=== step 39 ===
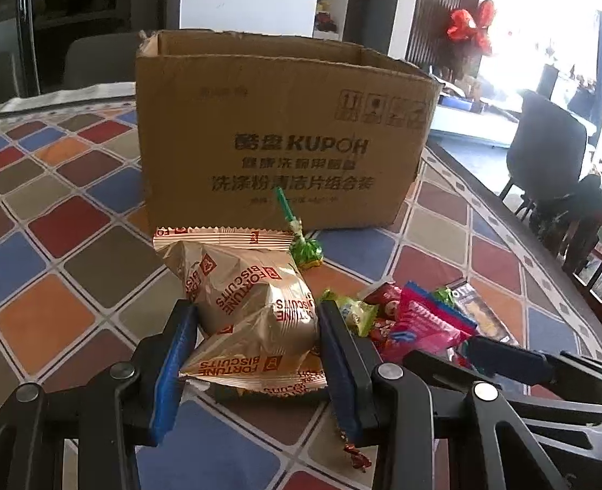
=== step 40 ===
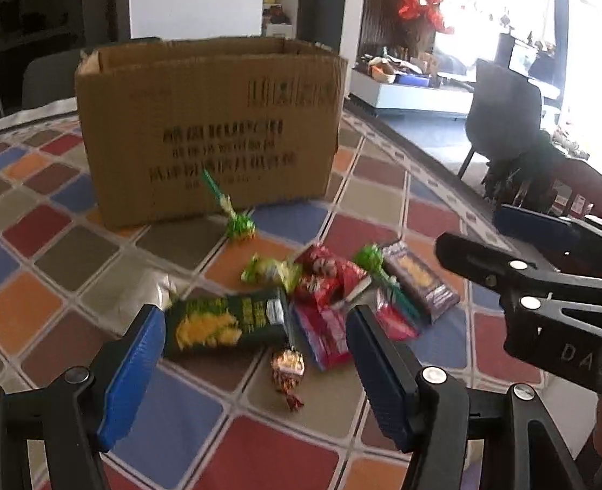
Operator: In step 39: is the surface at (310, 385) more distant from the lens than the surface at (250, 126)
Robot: No
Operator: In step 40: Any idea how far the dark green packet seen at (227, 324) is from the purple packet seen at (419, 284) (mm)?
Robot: It's about 162mm.
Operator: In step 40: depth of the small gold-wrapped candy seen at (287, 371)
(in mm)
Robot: 193mm.
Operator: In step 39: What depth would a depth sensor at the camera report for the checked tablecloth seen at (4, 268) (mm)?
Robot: The depth is 200mm.
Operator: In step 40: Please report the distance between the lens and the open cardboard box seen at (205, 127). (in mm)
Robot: 250mm, roughly.
